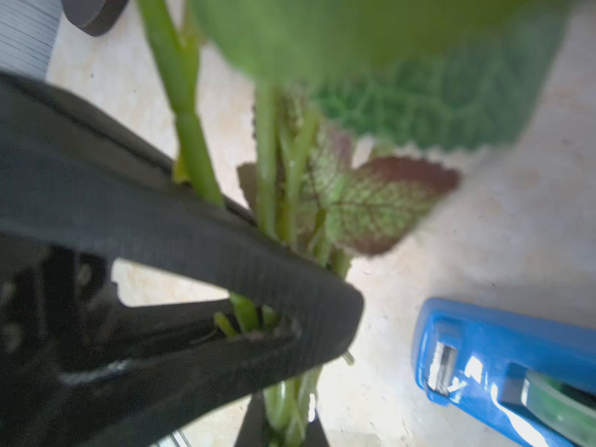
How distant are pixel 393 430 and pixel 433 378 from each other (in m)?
0.07

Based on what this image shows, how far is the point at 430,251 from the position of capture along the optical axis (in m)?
0.17

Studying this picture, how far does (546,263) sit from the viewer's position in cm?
15.3

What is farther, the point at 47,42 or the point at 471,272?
the point at 47,42

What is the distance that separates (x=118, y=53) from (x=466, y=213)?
406mm

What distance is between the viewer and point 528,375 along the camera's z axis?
0.412 feet

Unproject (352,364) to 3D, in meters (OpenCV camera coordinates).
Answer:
(0.041, 0.102, 0.193)

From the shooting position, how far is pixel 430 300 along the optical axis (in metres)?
0.17

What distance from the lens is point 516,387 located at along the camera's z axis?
0.419ft

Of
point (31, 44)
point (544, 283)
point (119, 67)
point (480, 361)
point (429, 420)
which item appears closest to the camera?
point (480, 361)

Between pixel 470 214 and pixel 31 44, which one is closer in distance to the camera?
pixel 470 214

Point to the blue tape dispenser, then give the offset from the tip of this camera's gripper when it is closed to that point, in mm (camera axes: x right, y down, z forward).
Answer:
(509, 360), offset (110, 10, 36)

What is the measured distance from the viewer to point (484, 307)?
16.2 centimetres

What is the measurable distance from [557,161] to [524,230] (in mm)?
39

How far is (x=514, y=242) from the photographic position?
0.522 feet

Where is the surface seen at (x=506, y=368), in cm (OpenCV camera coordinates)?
(10.3, 6.8, 12.9)

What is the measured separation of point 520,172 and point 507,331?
87mm

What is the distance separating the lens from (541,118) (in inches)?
6.09
